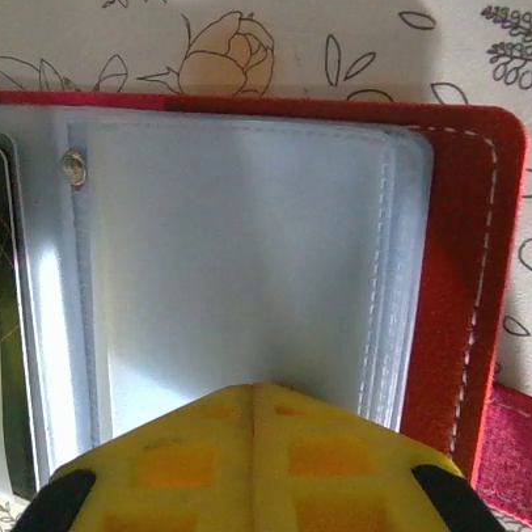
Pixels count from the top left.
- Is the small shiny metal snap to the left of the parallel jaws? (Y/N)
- Y.
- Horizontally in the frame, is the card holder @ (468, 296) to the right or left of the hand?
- Right.
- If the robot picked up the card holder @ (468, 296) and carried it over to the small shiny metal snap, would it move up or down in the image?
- Up.
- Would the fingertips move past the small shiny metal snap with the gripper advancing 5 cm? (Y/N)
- Y.
